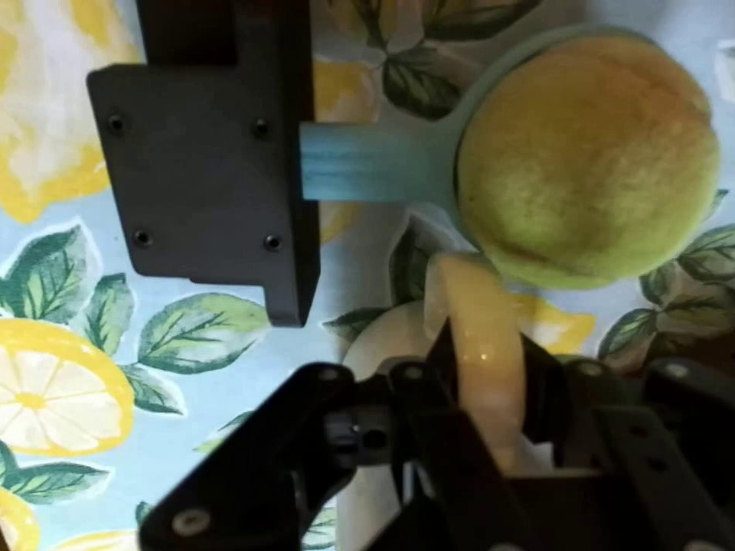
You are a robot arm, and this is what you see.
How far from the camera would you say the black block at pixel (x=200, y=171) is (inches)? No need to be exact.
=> about 6 inches
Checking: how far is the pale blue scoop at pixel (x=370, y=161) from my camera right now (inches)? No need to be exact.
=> about 6 inches
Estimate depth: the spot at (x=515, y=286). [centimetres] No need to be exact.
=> about 22 centimetres
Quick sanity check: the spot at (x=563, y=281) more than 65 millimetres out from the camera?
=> yes
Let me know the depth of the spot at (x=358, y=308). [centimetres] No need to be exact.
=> about 23 centimetres
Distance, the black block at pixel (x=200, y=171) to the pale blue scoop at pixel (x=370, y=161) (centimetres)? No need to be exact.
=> about 5 centimetres
